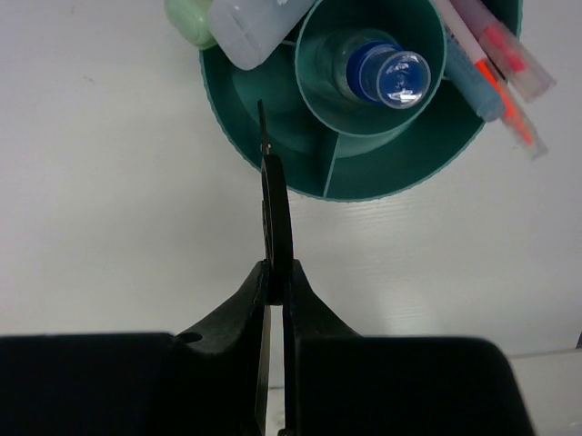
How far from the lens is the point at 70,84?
25.4 cm

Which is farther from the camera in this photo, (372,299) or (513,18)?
(372,299)

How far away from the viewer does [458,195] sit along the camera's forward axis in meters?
0.31

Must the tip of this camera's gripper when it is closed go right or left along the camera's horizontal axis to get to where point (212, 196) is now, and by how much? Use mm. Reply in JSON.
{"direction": "left", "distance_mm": 62}

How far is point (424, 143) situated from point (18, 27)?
0.27m

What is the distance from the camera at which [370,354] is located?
0.105 feet

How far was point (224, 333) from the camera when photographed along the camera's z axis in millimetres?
75

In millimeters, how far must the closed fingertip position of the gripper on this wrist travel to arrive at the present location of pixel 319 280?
207

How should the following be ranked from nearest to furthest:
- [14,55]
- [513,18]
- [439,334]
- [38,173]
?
[513,18]
[14,55]
[38,173]
[439,334]

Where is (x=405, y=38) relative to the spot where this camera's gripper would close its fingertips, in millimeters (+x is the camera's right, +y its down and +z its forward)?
(56, -101, 11)

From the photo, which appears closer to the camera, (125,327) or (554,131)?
(554,131)

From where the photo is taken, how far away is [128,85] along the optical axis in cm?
25.6

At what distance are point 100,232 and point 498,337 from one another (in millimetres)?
428

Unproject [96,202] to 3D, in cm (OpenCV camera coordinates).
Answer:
(-16.4, -1.6, 29.9)

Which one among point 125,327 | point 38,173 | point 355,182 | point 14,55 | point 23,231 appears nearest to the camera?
point 355,182

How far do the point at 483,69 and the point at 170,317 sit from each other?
1.107ft

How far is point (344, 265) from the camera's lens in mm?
343

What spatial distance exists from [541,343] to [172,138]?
45.1 centimetres

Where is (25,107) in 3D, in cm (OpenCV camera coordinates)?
(-19.6, -8.3, 26.0)

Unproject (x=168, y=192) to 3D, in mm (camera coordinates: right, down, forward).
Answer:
(-103, -24, 297)

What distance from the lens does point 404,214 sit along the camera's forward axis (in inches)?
12.53

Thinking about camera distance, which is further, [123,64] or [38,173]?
[38,173]

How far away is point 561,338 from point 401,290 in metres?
0.21

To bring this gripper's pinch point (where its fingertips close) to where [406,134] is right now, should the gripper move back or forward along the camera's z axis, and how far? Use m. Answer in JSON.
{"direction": "forward", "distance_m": 0.080}

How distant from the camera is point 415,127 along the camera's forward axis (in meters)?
0.23

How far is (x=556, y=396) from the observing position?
441 millimetres
